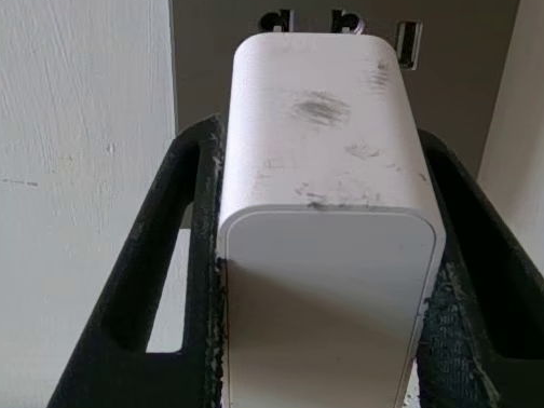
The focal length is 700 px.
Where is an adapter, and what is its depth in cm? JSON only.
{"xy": [326, 230], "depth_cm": 9.0}
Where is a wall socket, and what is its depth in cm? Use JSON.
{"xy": [463, 46], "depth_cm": 17.5}
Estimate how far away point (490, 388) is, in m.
0.074
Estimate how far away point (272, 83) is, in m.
0.112
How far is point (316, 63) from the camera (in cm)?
11.6
